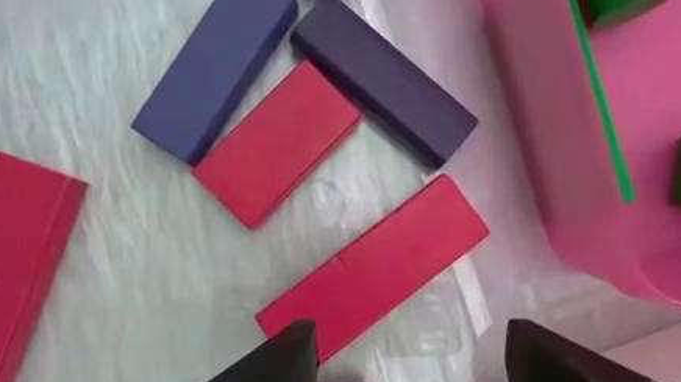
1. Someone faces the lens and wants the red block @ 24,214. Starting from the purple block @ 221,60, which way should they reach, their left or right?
right
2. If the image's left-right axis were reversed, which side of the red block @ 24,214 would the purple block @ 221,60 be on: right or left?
left
